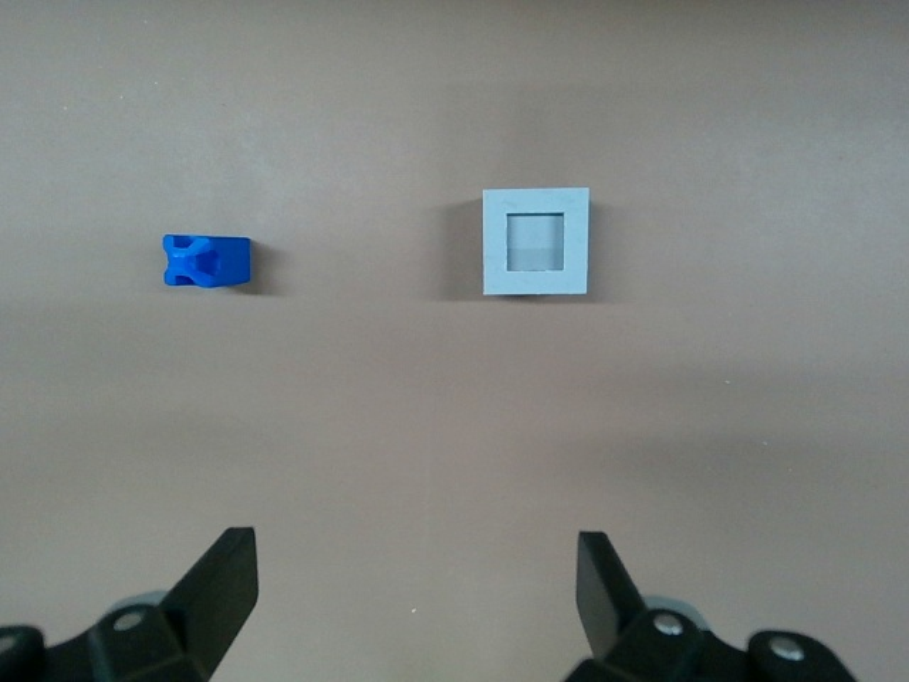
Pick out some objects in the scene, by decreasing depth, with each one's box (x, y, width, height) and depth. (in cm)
1. blue plastic block: [163, 234, 88, 54]; 50.2 cm
2. blue plastic block: [483, 188, 106, 108]; 48.9 cm

